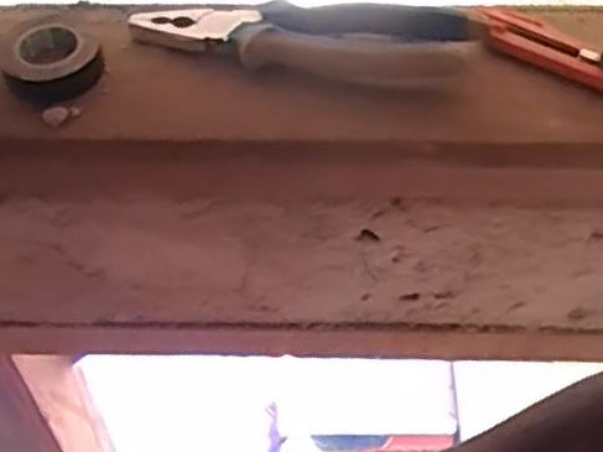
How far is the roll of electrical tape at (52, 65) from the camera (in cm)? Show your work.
Edges: (2, 65), (104, 65)
True size across the view ≈ 5.9 cm
Apparent size = 104 - 2 = 102 px
Focal length ≈ 860 px
Depth = focal length * true size / apparent size = 860 * 5.9 / 102 = 49.7 cm
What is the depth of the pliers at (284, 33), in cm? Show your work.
Edges: (130, 35), (480, 42)
True size across the view ≈ 20.2 cm
Apparent size = sqrt((480 - 130)^2 + (42 - 35)^2) = 350 px
Depth = focal length * true size / apparent size = 860 * 20.2 / 350 = 49.6 cm
